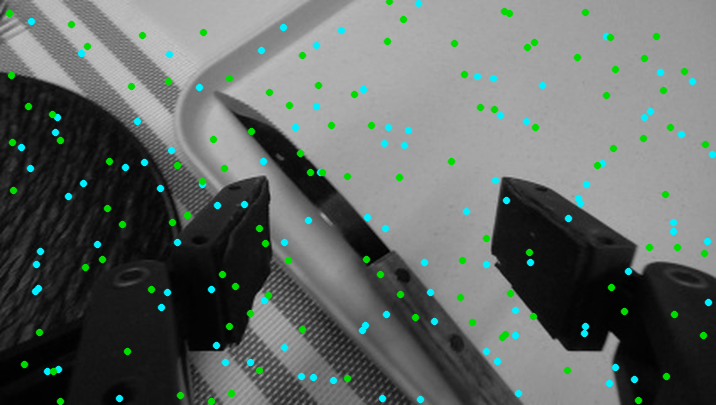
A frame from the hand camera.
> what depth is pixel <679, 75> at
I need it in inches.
7.1 inches
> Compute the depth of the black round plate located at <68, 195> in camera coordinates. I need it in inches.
5.4 inches
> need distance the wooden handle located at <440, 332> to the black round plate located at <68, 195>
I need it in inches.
5.7 inches
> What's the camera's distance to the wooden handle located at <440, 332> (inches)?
4.7 inches
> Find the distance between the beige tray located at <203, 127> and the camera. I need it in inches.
6.3 inches
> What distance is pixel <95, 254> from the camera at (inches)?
5.1 inches
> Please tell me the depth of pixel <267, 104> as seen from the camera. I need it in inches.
6.6 inches
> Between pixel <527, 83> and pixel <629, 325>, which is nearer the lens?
pixel <629, 325>
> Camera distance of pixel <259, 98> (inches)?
6.6 inches
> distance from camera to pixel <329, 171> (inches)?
6.1 inches
